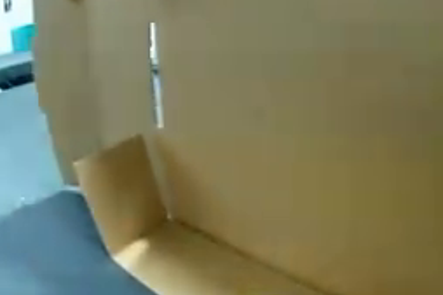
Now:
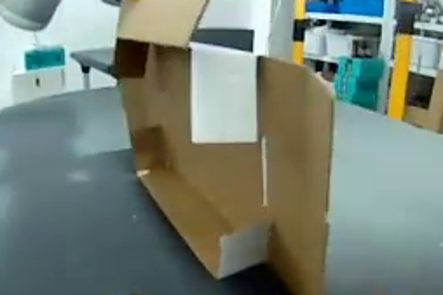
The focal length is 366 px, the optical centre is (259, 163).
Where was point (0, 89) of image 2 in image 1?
out of view
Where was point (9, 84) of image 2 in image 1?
out of view
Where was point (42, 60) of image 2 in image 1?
out of view
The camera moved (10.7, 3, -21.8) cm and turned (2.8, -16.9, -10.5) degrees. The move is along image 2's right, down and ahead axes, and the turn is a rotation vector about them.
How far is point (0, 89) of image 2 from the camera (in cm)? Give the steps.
Same point in image 1: out of view, so can't triangulate
Depth ≈ 241.5 cm
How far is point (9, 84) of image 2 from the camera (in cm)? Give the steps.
Same point in image 1: out of view, so can't triangulate
Depth ≈ 245.0 cm
